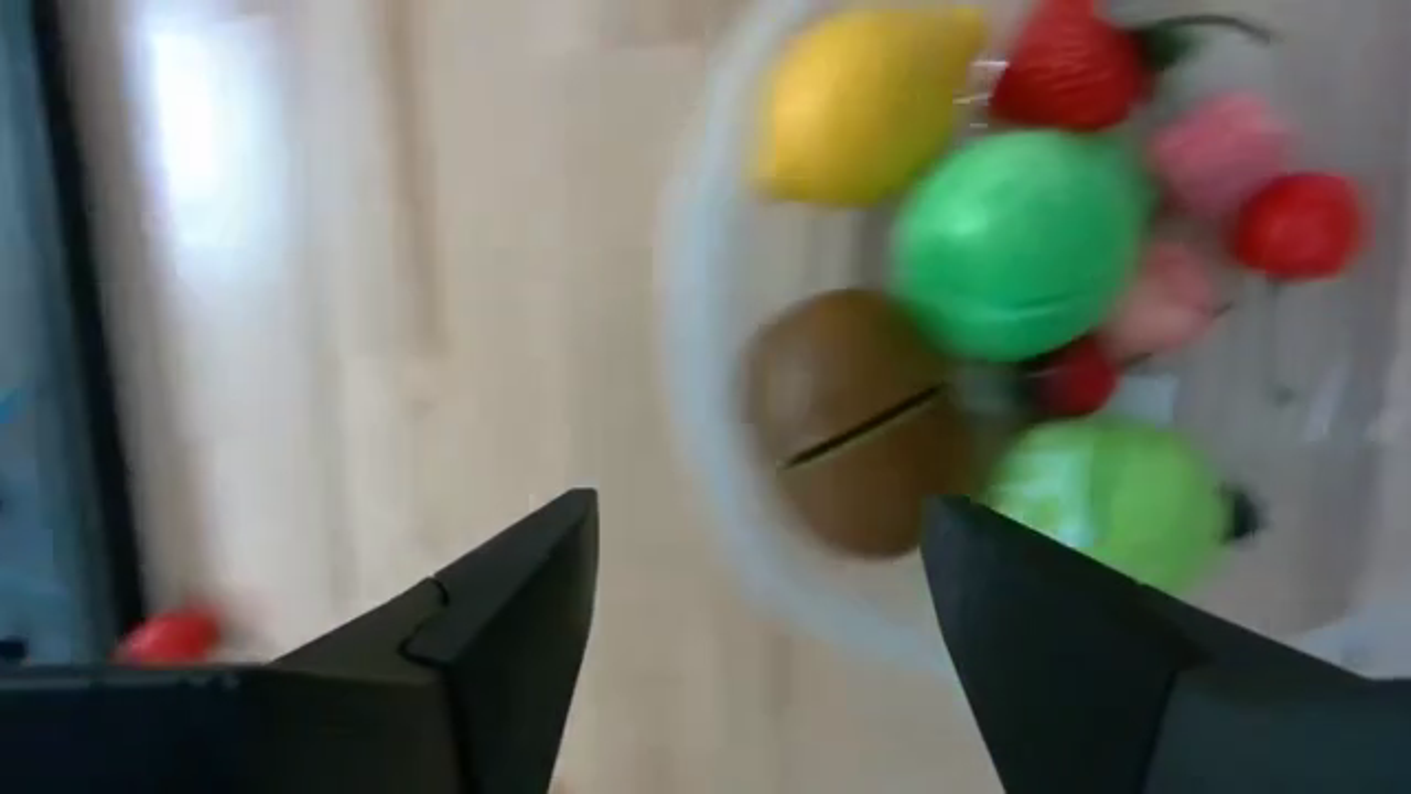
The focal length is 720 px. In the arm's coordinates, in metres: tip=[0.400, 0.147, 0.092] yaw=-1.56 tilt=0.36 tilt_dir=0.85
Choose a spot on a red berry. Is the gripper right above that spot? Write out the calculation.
Red berry: at (1295, 239)
Spot straight below the gripper: (825, 458)
Gap right in the image ≈ 0.100 m
Gap up in the image ≈ 0.050 m
Image right, in the arm's axes = (cos(yaw), sin(yaw)) = (cos(-1.56), sin(-1.56)) = (0.011, -1.000)
Image up, in the arm's axes = (-sin(yaw), cos(yaw)) = (1.000, 0.011)
Move = gap right × image right + gap up × image up = 0.100 × (0.011, -1.000) + 0.050 × (1.000, 0.011) = (0.051, -0.099) m
Goal = tip + move = (0.400, 0.147) + (0.051, -0.099) = (0.451, 0.048) m
Length of the move = √(0.051² + (-0.099)²) = 0.111 m
Lined up (within 0.02 m)? 0.111 ≥ 0.02, so no
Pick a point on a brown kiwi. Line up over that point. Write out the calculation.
Brown kiwi: at (854, 420)
Spot straight below the gripper: (825, 458)
Gap right in the image ≈ 0.007 m
Gap up in the image ≈ 0.010 m
Image right, in the arm's axes = (cos(yaw), sin(yaw)) = (cos(-1.56), sin(-1.56)) = (0.011, -1.000)
Image up, in the arm's axes = (-sin(yaw), cos(yaw)) = (1.000, 0.011)
Move = gap right × image right + gap up × image up = 0.007 × (0.011, -1.000) + 0.010 × (1.000, 0.011) = (0.010, -0.007) m
Goal = tip + move = (0.400, 0.147) + (0.010, -0.007) = (0.410, 0.140) m
Length of the move = √(0.010² + (-0.007)²) = 0.012 m
Lined up to begin with (within 0.02 m)? 0.012 < 0.02, so yes
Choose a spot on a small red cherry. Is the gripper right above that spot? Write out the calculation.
Small red cherry: at (1074, 373)
Spot straight below the gripper: (825, 458)
Gap right in the image ≈ 0.056 m
Gap up in the image ≈ 0.019 m
Image right, in the arm's axes = (cos(yaw), sin(yaw)) = (cos(-1.56), sin(-1.56)) = (0.011, -1.000)
Image up, in the arm's axes = (-sin(yaw), cos(yaw)) = (1.000, 0.011)
Move = gap right × image right + gap up × image up = 0.056 × (0.011, -1.000) + 0.019 × (1.000, 0.011) = (0.020, -0.056) m
Goal = tip + move = (0.400, 0.147) + (0.020, -0.056) = (0.420, 0.091) m
Length of the move = √(0.020² + (-0.056)²) = 0.059 m
Lined up (within 0.02 m)? 0.059 ≥ 0.02, so no
